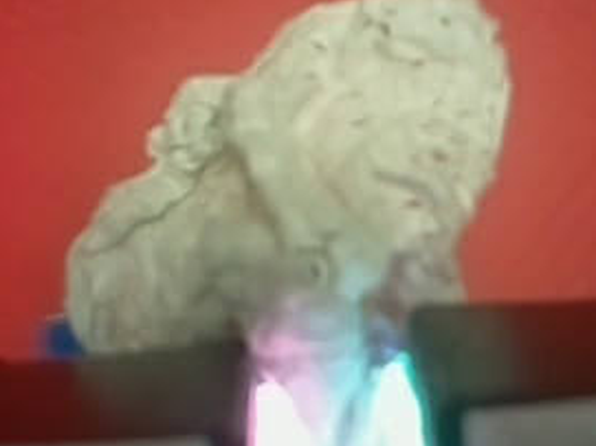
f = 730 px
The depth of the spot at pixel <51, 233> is 23.2 centimeters.
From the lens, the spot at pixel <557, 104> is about 22.7 centimeters away.
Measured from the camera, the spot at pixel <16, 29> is 23.1 centimeters away.
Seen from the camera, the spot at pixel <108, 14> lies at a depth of 23.0 centimeters.
